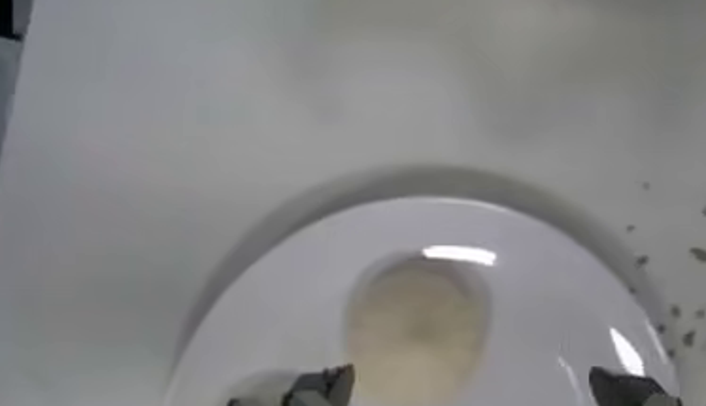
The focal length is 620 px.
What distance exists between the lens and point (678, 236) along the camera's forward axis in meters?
0.386

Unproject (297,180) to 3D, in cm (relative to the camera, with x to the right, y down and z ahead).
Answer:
(-3.3, -1.4, 40.1)

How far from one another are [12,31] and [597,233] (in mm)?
858

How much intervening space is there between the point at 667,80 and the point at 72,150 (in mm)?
387

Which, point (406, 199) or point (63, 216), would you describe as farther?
point (63, 216)

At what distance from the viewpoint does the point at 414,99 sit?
404 millimetres

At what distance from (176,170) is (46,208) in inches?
3.13

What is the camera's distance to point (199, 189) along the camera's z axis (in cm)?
40.2

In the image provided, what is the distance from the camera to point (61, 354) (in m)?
0.393

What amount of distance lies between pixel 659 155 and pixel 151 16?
0.342 metres

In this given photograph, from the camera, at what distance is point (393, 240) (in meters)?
0.375

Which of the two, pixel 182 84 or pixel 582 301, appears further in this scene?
pixel 182 84

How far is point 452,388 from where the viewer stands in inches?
14.89

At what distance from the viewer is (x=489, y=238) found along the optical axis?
0.371m

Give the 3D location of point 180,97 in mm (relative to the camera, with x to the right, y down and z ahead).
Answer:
(-105, -65, 410)

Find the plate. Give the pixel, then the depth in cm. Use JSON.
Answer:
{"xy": [569, 291], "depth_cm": 36.8}

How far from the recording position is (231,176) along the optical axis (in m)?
0.403
